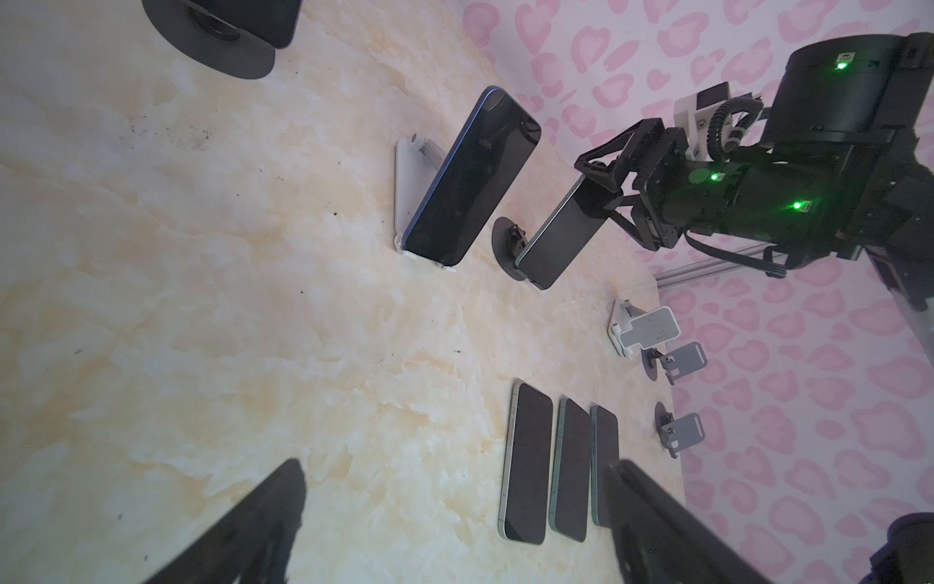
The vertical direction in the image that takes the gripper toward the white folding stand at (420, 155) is up.
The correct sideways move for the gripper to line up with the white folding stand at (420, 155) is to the left.
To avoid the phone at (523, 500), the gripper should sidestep left.
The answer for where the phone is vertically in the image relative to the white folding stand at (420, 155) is down.
